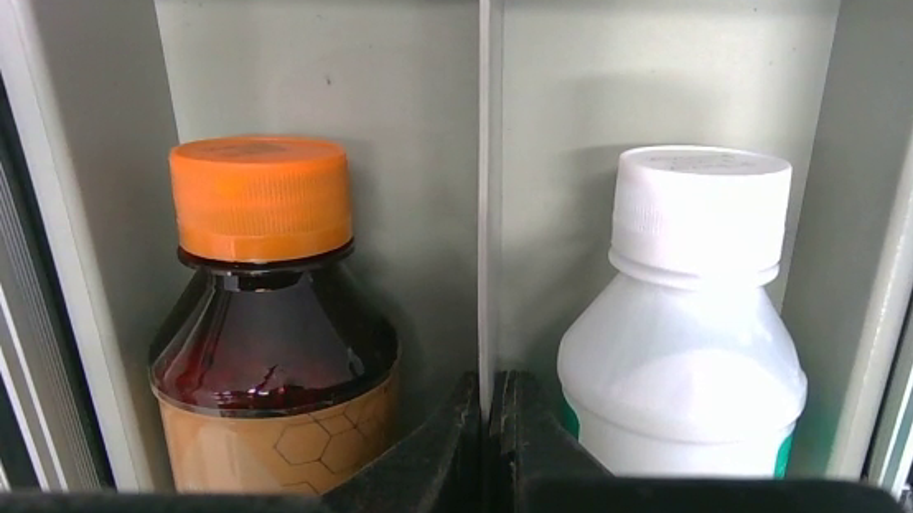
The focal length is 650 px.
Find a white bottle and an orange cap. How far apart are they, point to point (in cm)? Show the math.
White bottle: pixel (679, 370), depth: about 10.9 cm
Orange cap: pixel (257, 198), depth: about 9.6 cm
Difference across the image: about 7.1 cm
Depth difference = 10.9 - 9.6 = 1.3 cm
Total distance = sqrt(difference across the image^2 + depth difference^2) = sqrt(7.1^2 + 1.3^2) = 7.2 cm
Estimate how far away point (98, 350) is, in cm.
11.0
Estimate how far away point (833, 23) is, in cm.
12.5
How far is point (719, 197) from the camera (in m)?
0.101
